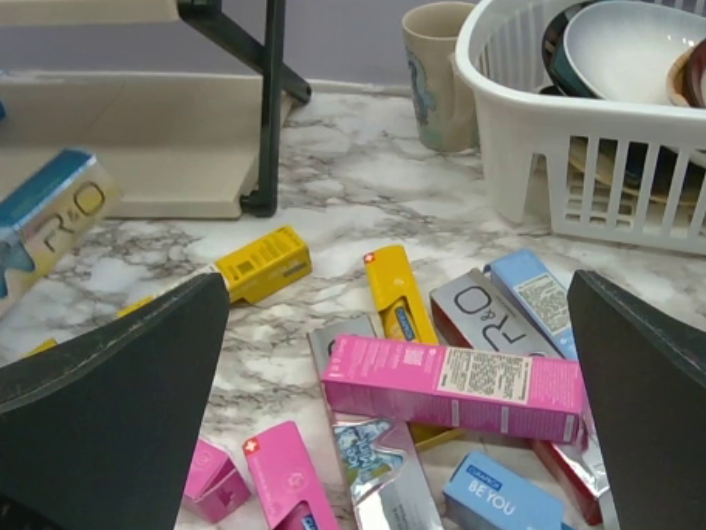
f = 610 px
**Bucketing x into two bins where bin 0 is the right half, which does the teal-blue carton seen at [519, 273] fall in, column 0 or column 1?**
column 0

**Bucketing x into two bins where bin 0 is the left half, which does the teal-blue carton seen at [519, 273] fall in, column 0 or column 1?**
column 1

